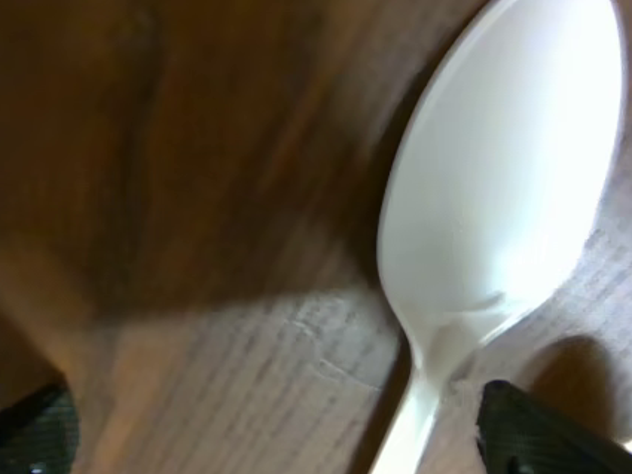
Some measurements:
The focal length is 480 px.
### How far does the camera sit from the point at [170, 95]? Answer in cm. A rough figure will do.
7 centimeters

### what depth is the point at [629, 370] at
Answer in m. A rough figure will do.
0.11 meters

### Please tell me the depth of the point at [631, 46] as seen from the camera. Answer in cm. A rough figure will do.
8 centimeters

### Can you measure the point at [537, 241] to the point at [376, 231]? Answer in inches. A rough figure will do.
1 inch

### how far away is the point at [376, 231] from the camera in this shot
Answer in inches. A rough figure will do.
3 inches

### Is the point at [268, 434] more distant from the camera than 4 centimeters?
Yes

